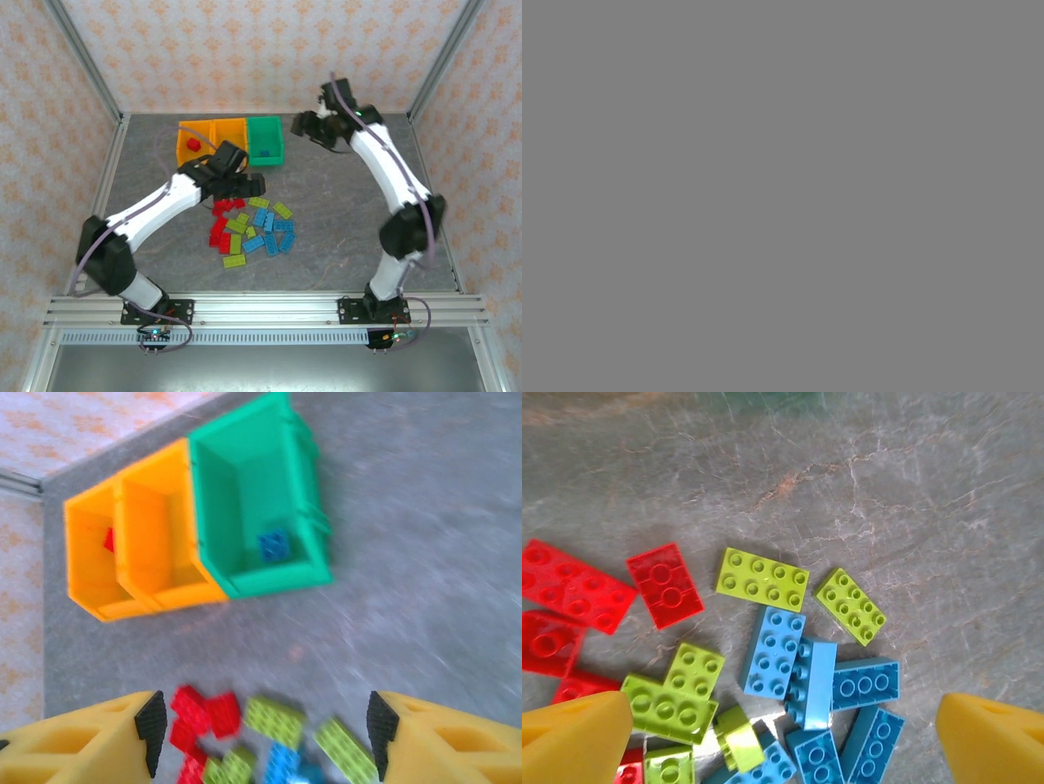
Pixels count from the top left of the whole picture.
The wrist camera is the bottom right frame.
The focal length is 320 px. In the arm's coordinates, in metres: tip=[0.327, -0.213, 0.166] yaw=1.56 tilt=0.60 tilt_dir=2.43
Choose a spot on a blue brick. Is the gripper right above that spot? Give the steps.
Blue brick: pixel (776, 652)
Spot straight below the gripper: (702, 637)
Gap right in the picture ≈ 0.048 m
Gap up in the picture ≈ -0.012 m
Picture right, in the arm's axes = (cos(yaw), sin(yaw)) = (cos(1.56), sin(1.56)) = (0.011, 1.000)
Picture up, in the arm's axes = (-sin(yaw), cos(yaw)) = (-1.000, 0.011)
Move = gap right * picture right + gap up * picture up = 0.048 * (0.011, 1.000) + (-0.012) * (-1.000, 0.011) = (0.013, 0.048) m
Target = tip + move = (0.327, -0.213) + (0.013, 0.048) = (0.340, -0.165) m
Distance to move = sqrt(0.013^2 + 0.048^2) = 0.050 m
Lined up (within 0.02 m)? 0.050 >= 0.02, so no
